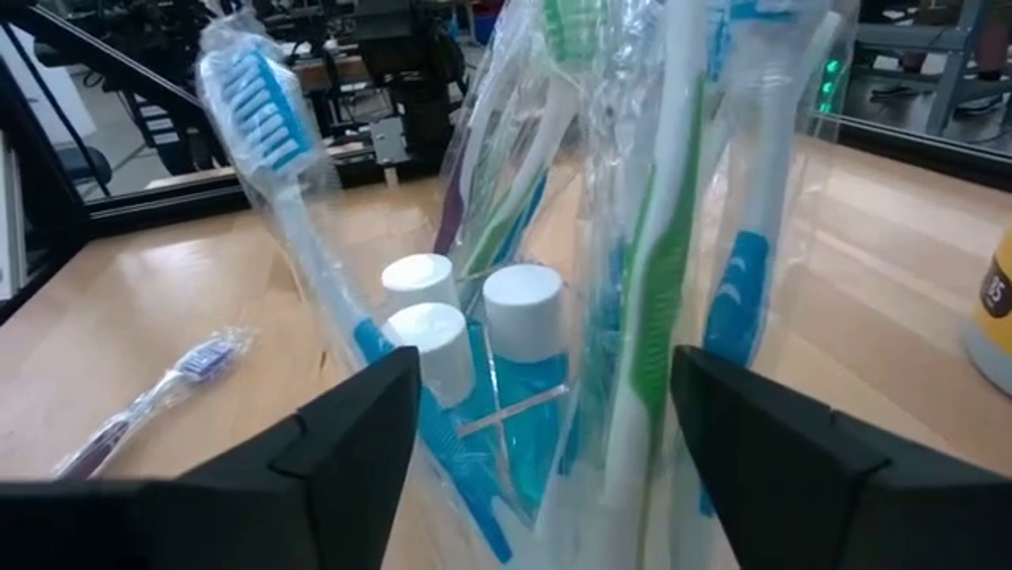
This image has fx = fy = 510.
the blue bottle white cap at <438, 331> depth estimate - 5.1 in.
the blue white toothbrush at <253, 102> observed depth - 3.8 in.
